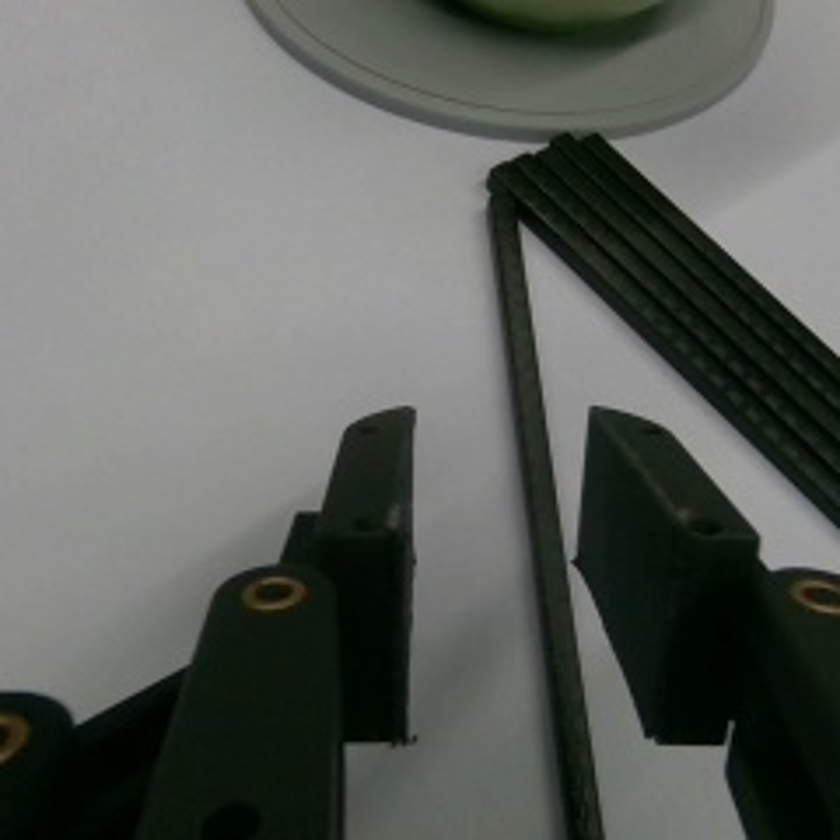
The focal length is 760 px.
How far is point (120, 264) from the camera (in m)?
0.160
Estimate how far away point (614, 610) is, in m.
0.089
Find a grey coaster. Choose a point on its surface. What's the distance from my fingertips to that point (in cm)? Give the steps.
Where the fingertips would meet: at (498, 471), depth: about 11.4 cm
Grey coaster: at (477, 78), depth: about 19.1 cm
Ahead = object depth - fingertip depth = 19.1 - 11.4 = 7.7 cm
Right of the fingertips: about 0.1 cm
Down from the fingertips: about -9.4 cm
Straight-line distance = sqrt(ahead^2 + right^2 + down^2) = sqrt(7.7^2 + 0.1^2 + (-9.4)^2) = 12.2 cm
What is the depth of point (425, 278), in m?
0.164
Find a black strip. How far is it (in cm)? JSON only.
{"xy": [540, 484], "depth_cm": 14.2}
